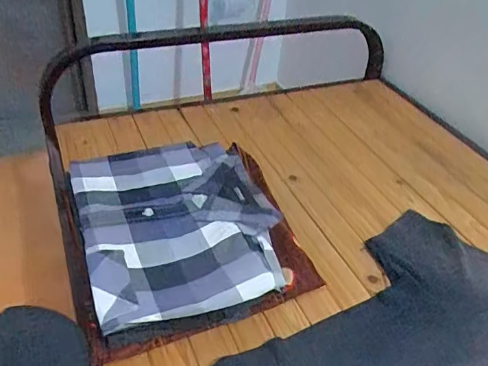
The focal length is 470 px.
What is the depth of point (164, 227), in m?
0.631
